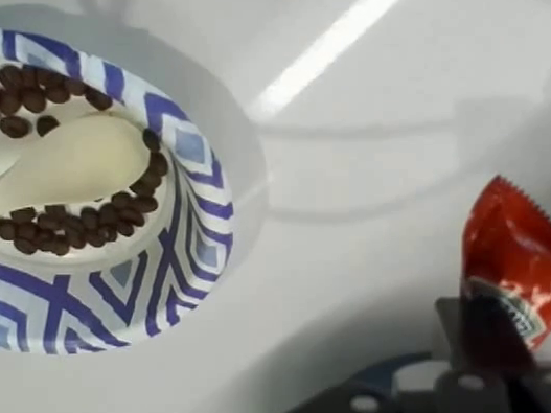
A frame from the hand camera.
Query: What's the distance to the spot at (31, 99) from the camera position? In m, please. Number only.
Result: 0.290
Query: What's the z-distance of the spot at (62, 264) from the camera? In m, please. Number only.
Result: 0.341
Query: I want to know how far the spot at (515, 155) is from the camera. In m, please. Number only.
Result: 0.306
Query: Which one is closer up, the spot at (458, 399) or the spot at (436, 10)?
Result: spot at (458, 399)
